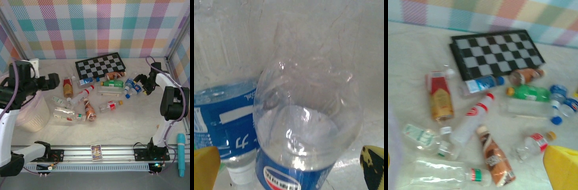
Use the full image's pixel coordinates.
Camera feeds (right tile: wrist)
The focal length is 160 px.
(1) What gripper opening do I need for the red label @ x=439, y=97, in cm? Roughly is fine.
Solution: 6cm
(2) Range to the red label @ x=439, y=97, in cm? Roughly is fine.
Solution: 43cm
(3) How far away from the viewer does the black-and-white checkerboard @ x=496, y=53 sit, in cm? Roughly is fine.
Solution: 58cm
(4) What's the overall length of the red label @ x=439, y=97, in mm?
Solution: 144mm
